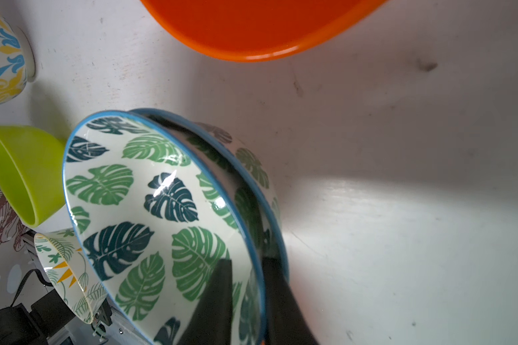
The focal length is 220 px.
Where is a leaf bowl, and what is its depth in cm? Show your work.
Location: (77, 272)
Edges: (49, 233), (93, 315)
Apparent size = sqrt((93 - 49)**2 + (315 - 233)**2) = 93 px
Physical size ~ 10.4 cm
Depth = focal length * physical size / apparent size = 220 * 10.4 / 93 = 24.6 cm
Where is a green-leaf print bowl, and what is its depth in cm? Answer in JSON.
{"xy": [155, 237], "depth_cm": 14.7}
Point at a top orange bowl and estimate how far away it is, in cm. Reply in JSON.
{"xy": [248, 2], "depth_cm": 8.1}
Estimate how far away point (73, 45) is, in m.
0.207
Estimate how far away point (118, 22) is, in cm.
16.8
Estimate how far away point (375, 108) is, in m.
0.102
